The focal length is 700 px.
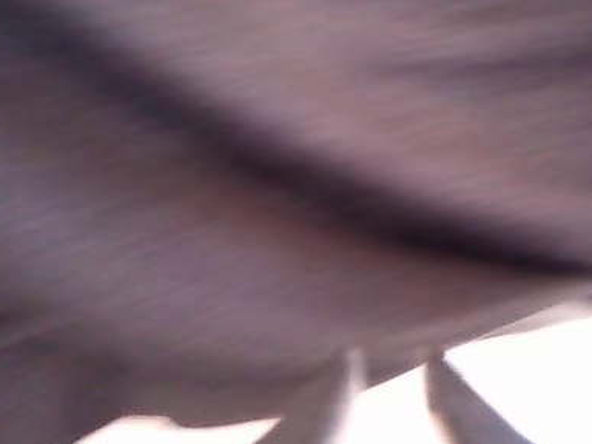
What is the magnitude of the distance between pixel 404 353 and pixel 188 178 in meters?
0.149

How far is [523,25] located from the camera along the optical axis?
0.312 meters

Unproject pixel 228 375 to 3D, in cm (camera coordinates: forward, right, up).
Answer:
(34.9, -3.2, -7.5)

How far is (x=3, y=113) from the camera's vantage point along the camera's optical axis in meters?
0.265

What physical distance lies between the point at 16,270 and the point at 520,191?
0.221 meters

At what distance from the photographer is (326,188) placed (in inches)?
12.18

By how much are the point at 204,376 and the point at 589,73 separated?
235 mm

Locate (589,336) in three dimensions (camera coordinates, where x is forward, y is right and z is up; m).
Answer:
(0.385, 0.166, -0.065)

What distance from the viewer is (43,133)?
27.1cm

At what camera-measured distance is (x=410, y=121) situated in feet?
0.996

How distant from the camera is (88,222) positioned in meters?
0.284

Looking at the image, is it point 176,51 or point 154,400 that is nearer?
point 176,51

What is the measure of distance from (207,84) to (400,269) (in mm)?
131

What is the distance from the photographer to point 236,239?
307 mm

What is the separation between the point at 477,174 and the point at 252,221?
0.106 meters

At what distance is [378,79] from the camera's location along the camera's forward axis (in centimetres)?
29.7

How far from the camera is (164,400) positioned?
36.0 centimetres

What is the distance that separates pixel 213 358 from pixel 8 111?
143 millimetres

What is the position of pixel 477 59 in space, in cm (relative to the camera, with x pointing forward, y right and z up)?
(30.9, 8.2, 7.4)
